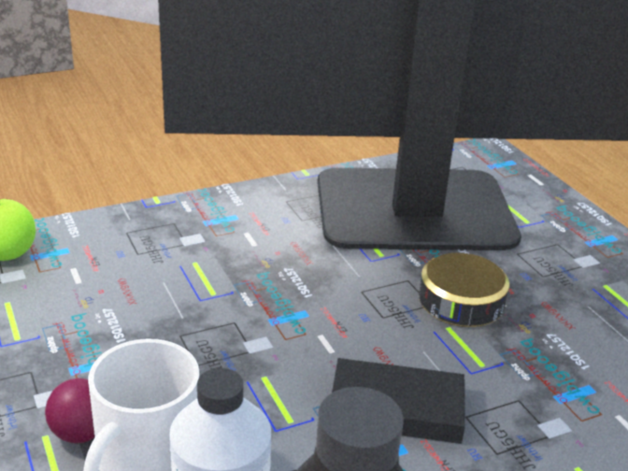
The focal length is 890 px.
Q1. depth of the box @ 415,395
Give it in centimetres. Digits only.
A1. 74.7

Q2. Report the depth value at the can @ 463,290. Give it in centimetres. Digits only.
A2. 85.4

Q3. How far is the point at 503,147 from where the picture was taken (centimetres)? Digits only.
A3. 119.2

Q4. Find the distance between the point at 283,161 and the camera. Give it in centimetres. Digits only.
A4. 294.8

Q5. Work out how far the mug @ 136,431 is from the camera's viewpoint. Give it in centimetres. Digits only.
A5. 61.4

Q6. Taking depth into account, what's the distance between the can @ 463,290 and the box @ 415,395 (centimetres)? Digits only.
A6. 14.7

